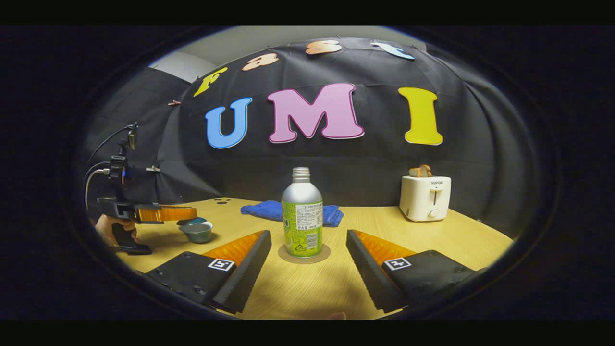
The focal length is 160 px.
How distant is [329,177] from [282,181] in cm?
20.2

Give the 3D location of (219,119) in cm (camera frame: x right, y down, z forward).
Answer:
(-44.4, -32.3, 61.2)

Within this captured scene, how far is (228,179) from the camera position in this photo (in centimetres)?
71.2

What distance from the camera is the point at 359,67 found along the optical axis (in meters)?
0.427

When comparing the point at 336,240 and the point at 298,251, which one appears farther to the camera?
the point at 336,240

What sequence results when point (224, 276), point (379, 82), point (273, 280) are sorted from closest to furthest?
point (224, 276) → point (273, 280) → point (379, 82)

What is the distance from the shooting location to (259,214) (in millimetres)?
495

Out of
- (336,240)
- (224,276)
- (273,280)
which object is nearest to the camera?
(224,276)

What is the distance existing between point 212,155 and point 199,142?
0.469 feet

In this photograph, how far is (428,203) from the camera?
31.9 cm

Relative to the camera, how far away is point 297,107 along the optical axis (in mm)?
525

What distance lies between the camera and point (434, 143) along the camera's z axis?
0.412 meters

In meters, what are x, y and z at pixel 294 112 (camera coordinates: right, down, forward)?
(-0.056, -0.281, 0.532)

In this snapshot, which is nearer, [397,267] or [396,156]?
[397,267]

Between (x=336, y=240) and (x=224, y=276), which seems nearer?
(x=224, y=276)

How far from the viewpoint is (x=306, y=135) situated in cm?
54.4

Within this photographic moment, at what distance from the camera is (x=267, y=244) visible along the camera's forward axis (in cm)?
14.2

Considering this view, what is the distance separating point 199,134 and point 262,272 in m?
0.856

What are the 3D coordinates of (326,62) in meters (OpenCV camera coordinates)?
(0.072, -0.538, 0.454)

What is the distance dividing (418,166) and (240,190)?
0.799 meters

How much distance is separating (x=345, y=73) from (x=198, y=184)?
1020mm

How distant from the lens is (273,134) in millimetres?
578

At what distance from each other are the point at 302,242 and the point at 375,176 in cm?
40.8
